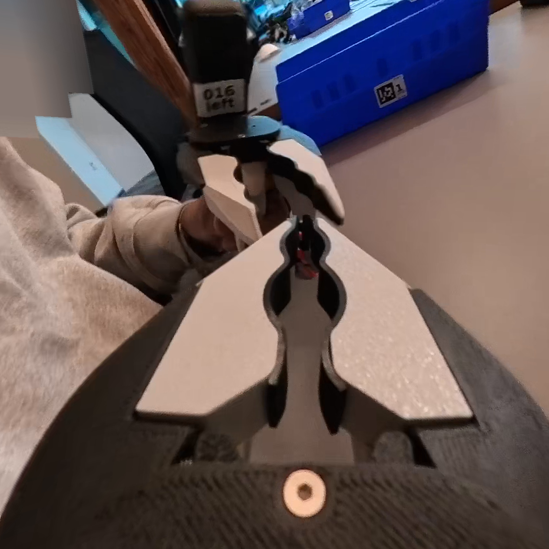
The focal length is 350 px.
From where the camera stands, is the point at 91,377 or the point at 537,251 closer?
Answer: the point at 91,377
From where the camera stands, is the point at 236,13 or the point at 88,165 closer?
Answer: the point at 236,13
From where the camera stands, is the point at 510,141 or the point at 474,214 closer?
Answer: the point at 474,214
distance from camera to the point at 5,297?
Answer: Depth: 25.2 centimeters.
Tell me the distance between the point at 510,141 and the point at 88,165.
Answer: Looks like 456.8 centimeters.
Find the real distance, not the image one, between the point at 236,13 and the point at 537,251.
Answer: Looks like 24.6 centimeters.
